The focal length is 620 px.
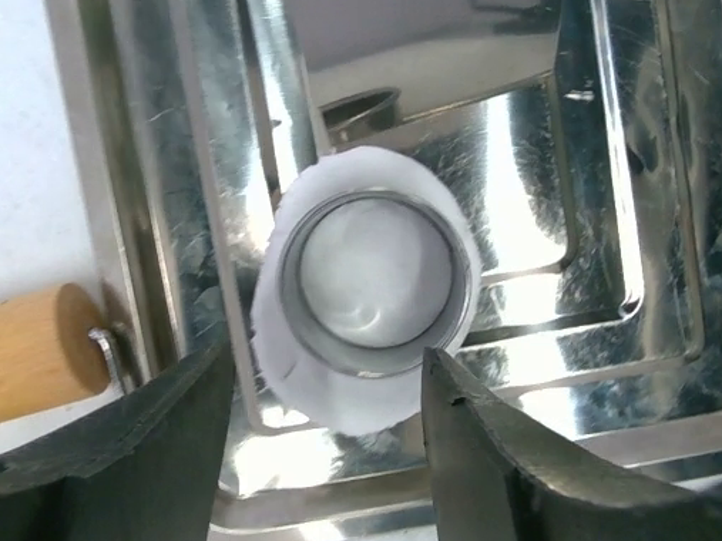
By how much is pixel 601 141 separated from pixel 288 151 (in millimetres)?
117

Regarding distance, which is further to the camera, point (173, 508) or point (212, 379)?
point (212, 379)

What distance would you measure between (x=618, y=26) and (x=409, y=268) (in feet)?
0.386

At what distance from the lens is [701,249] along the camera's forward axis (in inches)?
9.33

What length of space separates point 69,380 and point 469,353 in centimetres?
14.1

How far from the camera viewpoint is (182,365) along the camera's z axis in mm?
123

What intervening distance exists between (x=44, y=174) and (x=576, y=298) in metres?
0.203

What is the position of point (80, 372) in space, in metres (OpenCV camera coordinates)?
(-0.091, 0.033, 0.196)

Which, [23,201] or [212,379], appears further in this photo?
[23,201]

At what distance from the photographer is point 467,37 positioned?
227 mm

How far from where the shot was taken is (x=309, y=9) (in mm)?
224

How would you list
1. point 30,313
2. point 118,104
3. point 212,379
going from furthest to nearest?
point 118,104 > point 30,313 > point 212,379

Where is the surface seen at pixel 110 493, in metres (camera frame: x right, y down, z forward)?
(-0.031, 0.028, 0.075)

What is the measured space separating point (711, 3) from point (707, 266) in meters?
0.097

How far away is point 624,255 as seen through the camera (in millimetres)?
236

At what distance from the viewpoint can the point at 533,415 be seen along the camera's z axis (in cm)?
23.8

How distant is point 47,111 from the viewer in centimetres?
22.2

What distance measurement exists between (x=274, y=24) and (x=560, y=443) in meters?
0.187

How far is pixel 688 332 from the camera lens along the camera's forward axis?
9.39 inches

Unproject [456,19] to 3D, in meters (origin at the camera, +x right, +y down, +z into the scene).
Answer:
(0.035, -0.091, 0.227)

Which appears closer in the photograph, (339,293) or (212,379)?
(212,379)

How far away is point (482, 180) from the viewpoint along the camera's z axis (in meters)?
0.231

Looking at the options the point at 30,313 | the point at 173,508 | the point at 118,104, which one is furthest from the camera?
the point at 118,104
